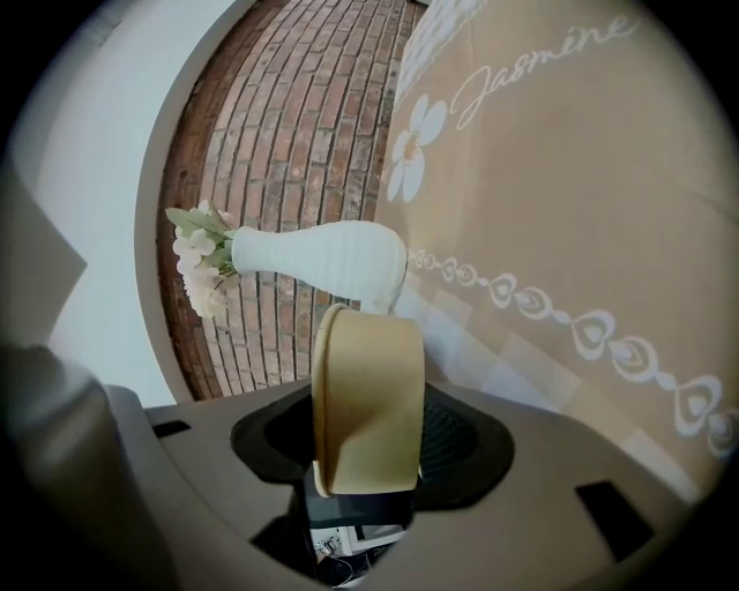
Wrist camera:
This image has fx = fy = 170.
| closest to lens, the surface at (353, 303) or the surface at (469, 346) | The surface at (469, 346). |
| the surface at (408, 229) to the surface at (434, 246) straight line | 71 mm. |
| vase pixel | (318, 264) |
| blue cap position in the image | Not visible. |
